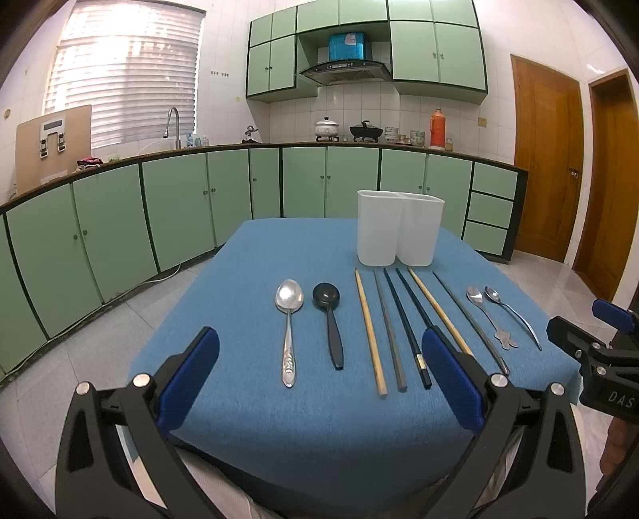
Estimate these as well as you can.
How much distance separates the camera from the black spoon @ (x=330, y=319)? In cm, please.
roughly 28.2 cm

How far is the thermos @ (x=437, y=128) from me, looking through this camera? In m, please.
roughly 1.534 m

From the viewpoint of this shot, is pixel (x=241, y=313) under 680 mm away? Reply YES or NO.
YES

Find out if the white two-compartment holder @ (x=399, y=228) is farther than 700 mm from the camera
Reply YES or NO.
NO

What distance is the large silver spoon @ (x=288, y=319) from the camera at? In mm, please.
roughly 287 mm

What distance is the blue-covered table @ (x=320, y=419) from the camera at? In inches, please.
roughly 6.8 in

